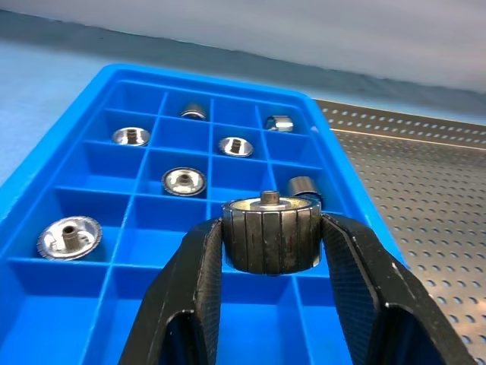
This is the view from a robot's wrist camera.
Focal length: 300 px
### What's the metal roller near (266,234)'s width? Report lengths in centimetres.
The metal roller near (266,234): about 3 cm.

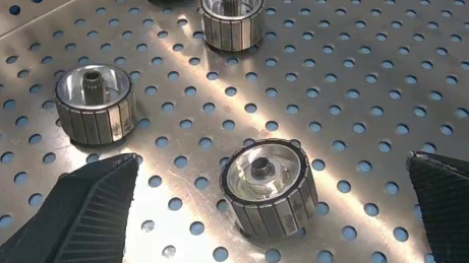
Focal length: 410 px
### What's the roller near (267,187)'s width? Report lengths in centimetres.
The roller near (267,187): about 4 cm.

